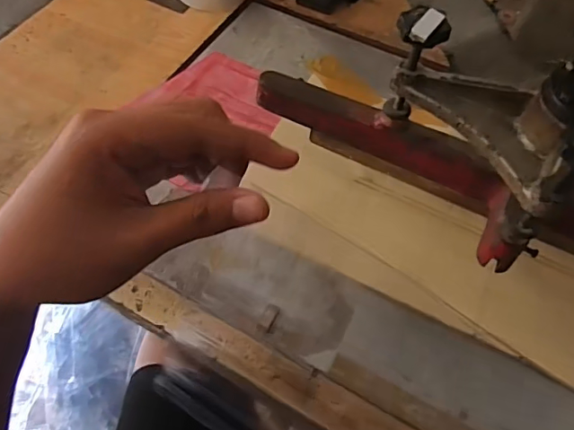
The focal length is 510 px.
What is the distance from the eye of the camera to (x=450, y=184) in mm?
467

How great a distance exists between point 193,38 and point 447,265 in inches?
16.25

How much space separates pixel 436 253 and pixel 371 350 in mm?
114

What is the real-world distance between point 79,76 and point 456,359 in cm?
50.3

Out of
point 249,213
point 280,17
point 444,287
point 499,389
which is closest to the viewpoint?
point 249,213

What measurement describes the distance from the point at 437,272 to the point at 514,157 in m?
0.14

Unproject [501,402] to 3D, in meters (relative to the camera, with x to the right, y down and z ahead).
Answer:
(0.170, 0.149, 0.413)

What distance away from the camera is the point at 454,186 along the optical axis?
467 mm

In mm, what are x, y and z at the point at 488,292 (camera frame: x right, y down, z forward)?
(177, 68, 459)

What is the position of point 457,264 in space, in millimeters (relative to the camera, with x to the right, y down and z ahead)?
(156, 45, 475)

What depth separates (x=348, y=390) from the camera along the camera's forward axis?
41.2cm

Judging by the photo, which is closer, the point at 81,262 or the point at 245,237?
the point at 81,262

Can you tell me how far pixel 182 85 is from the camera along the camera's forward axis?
1.926 ft

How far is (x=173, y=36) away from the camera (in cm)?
63.5

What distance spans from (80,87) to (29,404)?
0.93 metres

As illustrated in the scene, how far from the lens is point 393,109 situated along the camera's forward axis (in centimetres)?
43.1

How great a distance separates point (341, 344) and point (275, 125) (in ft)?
0.83

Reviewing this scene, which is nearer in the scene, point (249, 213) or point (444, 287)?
point (249, 213)

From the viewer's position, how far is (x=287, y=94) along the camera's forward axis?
1.557ft

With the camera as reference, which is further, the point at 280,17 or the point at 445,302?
the point at 280,17

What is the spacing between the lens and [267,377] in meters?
0.42

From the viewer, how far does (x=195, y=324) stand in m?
0.44

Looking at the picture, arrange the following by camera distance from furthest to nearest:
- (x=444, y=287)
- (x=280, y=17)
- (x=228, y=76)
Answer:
(x=280, y=17) > (x=228, y=76) > (x=444, y=287)
